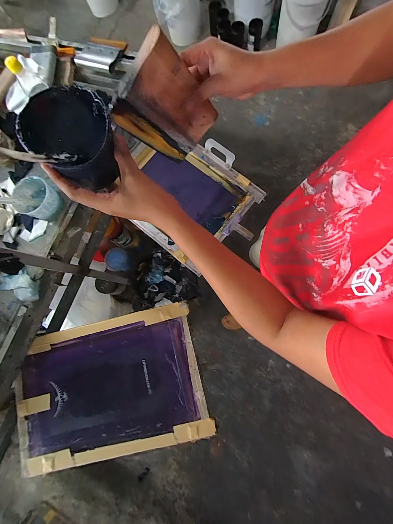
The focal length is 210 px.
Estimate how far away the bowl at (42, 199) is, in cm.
63.4
